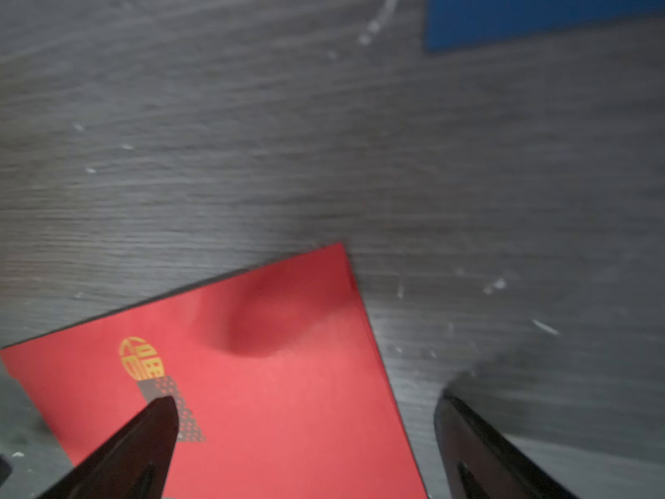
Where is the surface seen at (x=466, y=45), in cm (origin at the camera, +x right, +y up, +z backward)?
(3.0, 4.3, -6.5)

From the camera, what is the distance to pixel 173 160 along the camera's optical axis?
0.09m

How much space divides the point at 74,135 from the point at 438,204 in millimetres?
124

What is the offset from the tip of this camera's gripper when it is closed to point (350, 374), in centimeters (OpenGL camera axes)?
(1.2, 0.9, -0.6)

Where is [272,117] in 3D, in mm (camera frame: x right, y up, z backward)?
(-17, 35, -78)

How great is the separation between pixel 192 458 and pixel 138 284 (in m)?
0.09

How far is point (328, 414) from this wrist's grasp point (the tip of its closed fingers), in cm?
1.8

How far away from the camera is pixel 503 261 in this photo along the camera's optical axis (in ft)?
0.26

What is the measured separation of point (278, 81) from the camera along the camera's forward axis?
75 millimetres

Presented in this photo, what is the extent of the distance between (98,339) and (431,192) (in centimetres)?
15.9

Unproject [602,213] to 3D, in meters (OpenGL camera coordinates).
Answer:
(0.063, 0.008, -0.069)

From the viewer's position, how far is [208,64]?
0.08m

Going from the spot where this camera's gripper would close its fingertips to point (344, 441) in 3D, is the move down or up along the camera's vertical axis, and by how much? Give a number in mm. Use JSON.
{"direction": "down", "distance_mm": 21}

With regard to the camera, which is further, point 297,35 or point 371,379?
point 371,379

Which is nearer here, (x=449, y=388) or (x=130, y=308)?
(x=449, y=388)

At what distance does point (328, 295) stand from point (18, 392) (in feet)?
0.74

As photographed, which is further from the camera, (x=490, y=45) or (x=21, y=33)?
(x=21, y=33)

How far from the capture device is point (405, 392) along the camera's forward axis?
0.10 metres

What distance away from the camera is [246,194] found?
0.288ft

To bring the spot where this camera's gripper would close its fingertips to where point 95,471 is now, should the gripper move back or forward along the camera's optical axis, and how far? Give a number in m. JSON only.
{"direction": "back", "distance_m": 0.035}

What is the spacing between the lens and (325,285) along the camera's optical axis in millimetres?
91

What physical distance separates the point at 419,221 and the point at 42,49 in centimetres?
13.2

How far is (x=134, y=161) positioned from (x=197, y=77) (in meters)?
0.04

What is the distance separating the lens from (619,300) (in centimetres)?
7.5

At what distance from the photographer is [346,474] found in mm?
118
